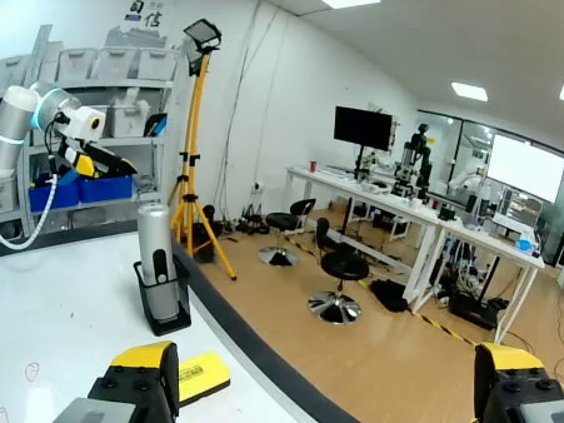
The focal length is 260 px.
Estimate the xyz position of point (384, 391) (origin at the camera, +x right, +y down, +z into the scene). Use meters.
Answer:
(0.486, 0.908, 1.031)

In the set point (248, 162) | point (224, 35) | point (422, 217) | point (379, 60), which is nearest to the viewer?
point (422, 217)

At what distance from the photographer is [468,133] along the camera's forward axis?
429.7 centimetres

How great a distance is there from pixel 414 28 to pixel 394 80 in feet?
6.949

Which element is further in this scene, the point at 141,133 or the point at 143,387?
the point at 141,133

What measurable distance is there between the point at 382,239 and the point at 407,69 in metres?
2.933

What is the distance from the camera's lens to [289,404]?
27.2 centimetres

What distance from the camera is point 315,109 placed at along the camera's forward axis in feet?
10.961

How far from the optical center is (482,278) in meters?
2.067

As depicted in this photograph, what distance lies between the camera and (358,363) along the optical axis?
1231 millimetres

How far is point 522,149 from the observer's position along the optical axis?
126.7cm

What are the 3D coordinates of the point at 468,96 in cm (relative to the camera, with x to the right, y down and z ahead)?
(328.8, -223.6, 363.2)

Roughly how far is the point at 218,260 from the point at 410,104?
4.972 metres

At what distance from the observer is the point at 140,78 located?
4.927 ft

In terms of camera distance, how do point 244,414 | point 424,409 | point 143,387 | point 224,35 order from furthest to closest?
point 224,35, point 424,409, point 244,414, point 143,387

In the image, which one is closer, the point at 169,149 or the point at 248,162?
the point at 169,149

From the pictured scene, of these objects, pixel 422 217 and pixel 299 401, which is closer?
pixel 299 401

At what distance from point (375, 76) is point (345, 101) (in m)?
0.949

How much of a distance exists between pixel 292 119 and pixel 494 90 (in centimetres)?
327.2

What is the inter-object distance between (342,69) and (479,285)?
3343 millimetres

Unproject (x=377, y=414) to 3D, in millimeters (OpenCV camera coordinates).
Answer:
(400, 938, 891)

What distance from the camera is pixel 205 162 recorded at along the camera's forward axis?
262.1 centimetres

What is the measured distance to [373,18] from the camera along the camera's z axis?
2365 millimetres
